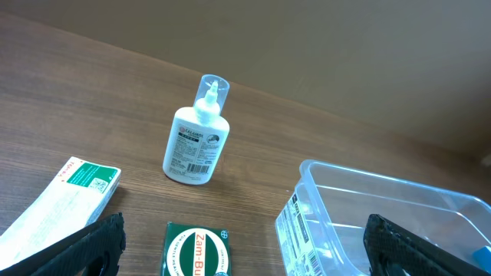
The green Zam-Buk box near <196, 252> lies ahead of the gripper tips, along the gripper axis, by 8.4cm.
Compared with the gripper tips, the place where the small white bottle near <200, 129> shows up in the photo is higher.
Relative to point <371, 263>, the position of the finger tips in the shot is higher.
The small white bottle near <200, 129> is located 18.0cm from the end effector's fingertips.
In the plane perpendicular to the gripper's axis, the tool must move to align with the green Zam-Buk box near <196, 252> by 4.4cm to the left and 11.7cm down.
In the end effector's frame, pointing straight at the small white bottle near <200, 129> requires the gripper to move down.
